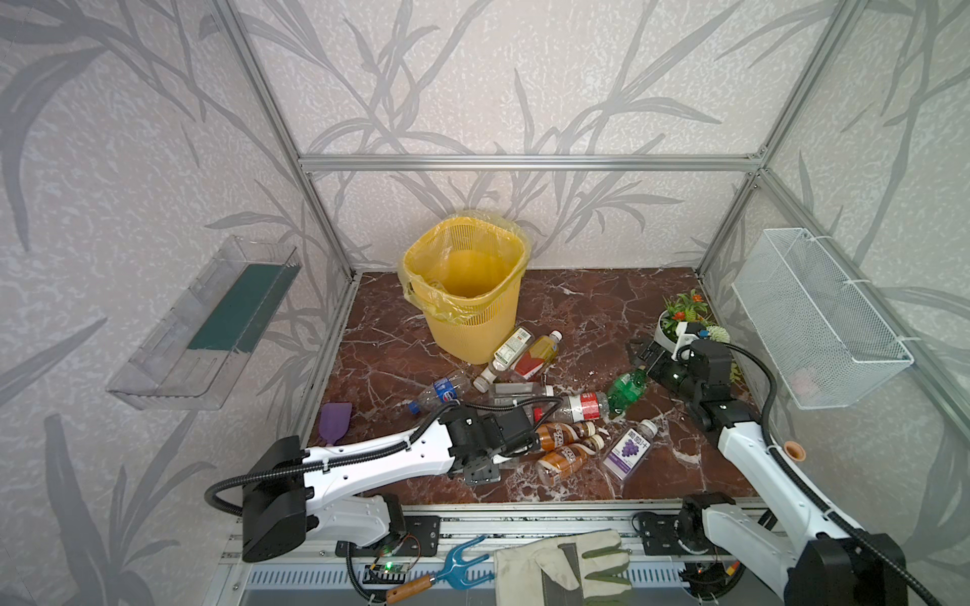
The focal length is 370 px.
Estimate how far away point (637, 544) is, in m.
0.745
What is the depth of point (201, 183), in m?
0.685
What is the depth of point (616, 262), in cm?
125.3
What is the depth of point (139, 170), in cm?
56.7
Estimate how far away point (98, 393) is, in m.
0.519
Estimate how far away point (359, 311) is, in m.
1.131
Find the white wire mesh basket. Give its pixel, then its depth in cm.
(832, 341), 63.3 cm
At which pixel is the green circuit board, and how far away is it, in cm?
(398, 571), 71.5 cm
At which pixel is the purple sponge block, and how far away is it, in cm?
(333, 416), 91.2 cm
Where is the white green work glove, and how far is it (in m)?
(573, 567), 0.707 m
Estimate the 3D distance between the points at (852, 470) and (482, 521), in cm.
74.9
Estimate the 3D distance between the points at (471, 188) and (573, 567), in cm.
91.7
